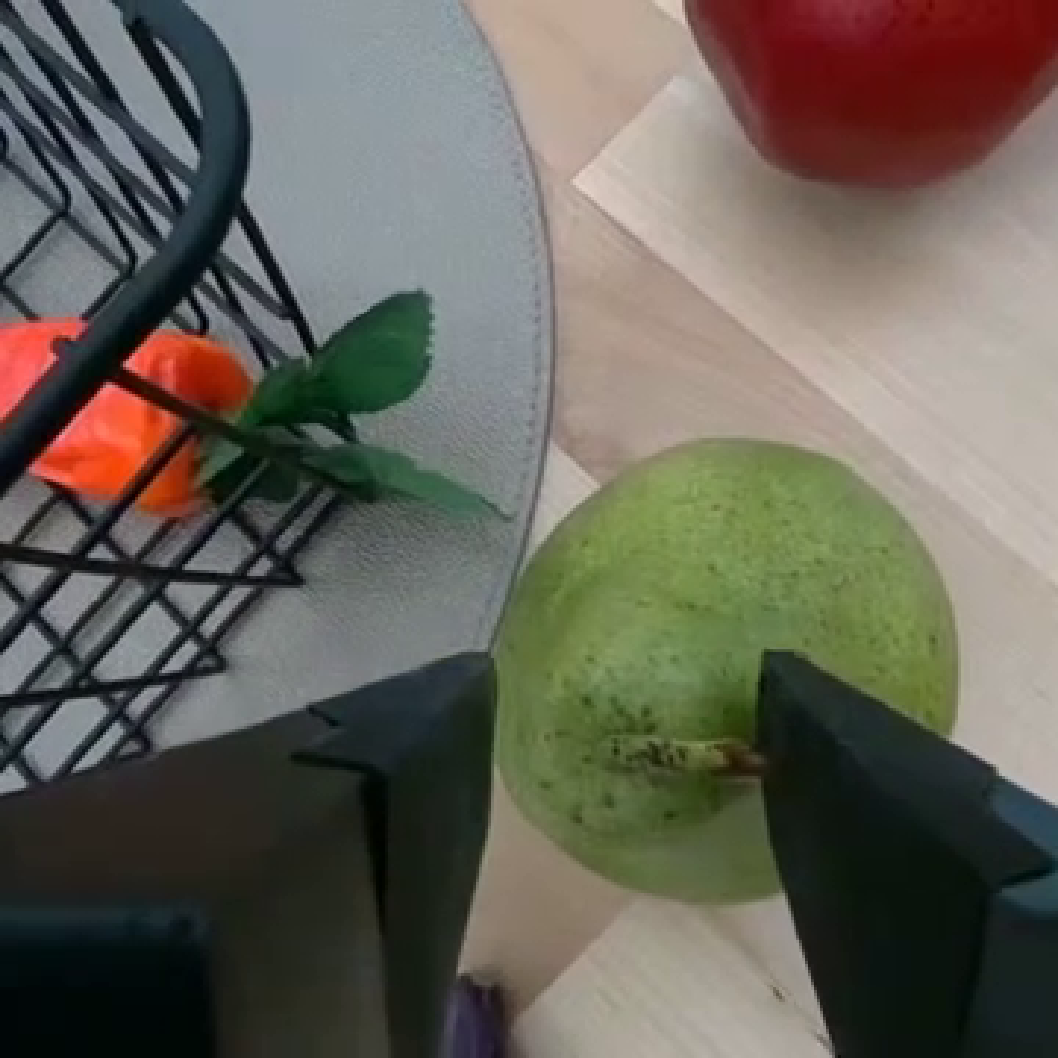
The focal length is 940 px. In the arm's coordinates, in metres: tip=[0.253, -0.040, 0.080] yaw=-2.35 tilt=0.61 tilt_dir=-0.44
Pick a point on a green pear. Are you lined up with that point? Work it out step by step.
Green pear: at (727, 662)
Where the gripper would land if it went straight down: (635, 684)
Offset right in the picture ≈ 0.011 m
Offset up in the picture ≈ 0.003 m
Picture right, in the arm's axes = (cos(yaw), sin(yaw)) = (cos(-2.35), sin(-2.35)) = (-0.703, -0.711)
Picture up, in the arm's axes = (-sin(yaw), cos(yaw)) = (0.711, -0.703)
Move = offset right × picture right + offset up × picture up = 0.011 × (-0.703, -0.711) + 0.003 × (0.711, -0.703) = (-0.006, -0.010) m
New position = tip + move = (0.253, -0.040) + (-0.006, -0.010) = (0.247, -0.050) m
Distance to move = √((-0.006)² + (-0.010)²) = 0.012 m
Lined up (within 0.02 m)? 0.012 < 0.02, so yes
